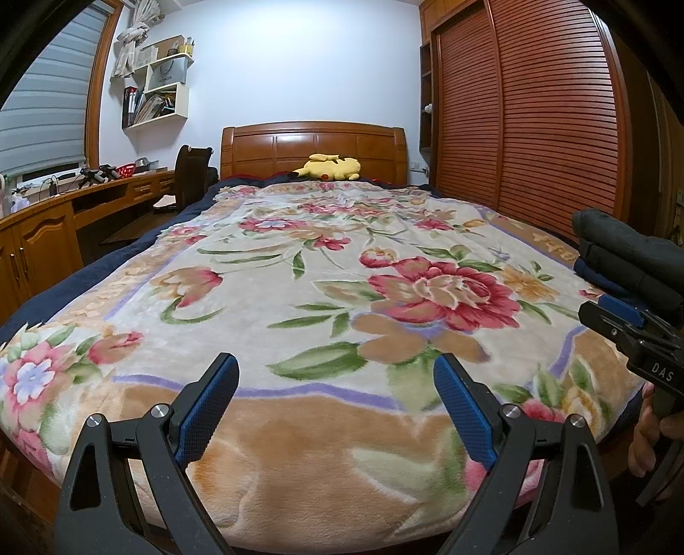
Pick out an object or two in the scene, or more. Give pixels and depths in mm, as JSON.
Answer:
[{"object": "slatted wardrobe", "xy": [535, 120], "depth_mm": 689}, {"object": "yellow plush toy", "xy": [329, 167], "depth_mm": 1561}, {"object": "wooden headboard", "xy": [312, 145], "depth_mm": 1659}, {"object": "floral blanket", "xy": [342, 278], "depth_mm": 421}]

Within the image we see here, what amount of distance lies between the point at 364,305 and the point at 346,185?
51.47 inches

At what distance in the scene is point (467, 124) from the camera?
3.811ft

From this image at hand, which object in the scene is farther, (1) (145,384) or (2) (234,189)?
(2) (234,189)

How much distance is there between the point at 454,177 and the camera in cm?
138.7

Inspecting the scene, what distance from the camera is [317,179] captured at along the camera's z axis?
1.56 meters

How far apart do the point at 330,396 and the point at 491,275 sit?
39.3 cm

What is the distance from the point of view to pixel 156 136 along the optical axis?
1452 millimetres

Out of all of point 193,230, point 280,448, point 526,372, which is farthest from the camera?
point 193,230

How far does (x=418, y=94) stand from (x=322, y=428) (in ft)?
7.51

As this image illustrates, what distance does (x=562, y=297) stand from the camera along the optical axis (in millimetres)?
357

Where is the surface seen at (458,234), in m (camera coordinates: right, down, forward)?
(0.347, -0.151, 0.692)

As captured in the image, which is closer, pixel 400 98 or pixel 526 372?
pixel 526 372

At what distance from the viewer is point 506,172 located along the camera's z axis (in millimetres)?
950

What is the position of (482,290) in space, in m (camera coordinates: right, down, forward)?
(0.236, 0.006, 0.384)

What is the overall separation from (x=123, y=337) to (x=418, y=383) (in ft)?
1.09

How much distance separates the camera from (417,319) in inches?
12.20

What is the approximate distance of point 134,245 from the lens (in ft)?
1.88
